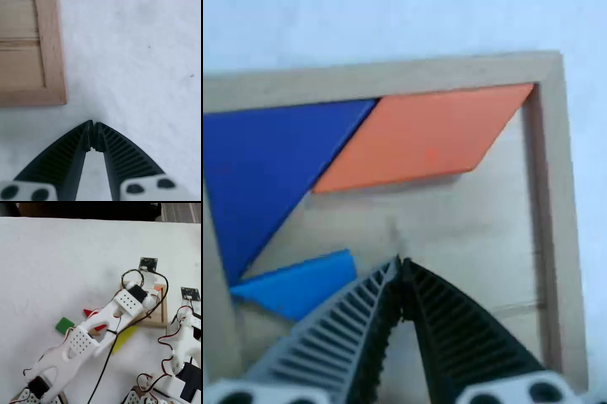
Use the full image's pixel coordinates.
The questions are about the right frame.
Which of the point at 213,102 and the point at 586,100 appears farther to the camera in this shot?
the point at 586,100

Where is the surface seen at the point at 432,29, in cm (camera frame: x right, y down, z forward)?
(0.9, -5.6, 12.4)

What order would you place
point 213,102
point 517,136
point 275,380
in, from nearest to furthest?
point 275,380 < point 213,102 < point 517,136

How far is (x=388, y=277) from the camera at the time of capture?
0.113 m

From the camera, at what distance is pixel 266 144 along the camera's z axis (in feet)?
0.363

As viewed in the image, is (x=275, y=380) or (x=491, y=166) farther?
(x=491, y=166)

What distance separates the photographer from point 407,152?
11.6cm

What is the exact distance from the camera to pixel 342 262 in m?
0.119

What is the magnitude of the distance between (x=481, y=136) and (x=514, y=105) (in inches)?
0.60

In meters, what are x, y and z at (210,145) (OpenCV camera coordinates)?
(-0.054, -0.015, 0.109)

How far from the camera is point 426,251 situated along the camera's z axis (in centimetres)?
12.6

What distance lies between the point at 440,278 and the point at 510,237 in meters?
0.033

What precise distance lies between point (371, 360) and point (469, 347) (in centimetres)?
2.3

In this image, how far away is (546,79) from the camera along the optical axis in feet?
0.401

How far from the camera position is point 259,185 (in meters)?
0.111

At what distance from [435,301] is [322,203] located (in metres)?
0.046

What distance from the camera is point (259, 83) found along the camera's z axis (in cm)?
10.9

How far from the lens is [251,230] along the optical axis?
0.367ft

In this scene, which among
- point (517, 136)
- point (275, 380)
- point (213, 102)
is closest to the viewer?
point (275, 380)

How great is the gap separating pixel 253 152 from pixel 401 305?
0.063m

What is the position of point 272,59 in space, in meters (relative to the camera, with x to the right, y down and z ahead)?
(-0.039, -0.043, 0.116)

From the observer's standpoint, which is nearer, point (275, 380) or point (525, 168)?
point (275, 380)

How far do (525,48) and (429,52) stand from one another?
34 mm
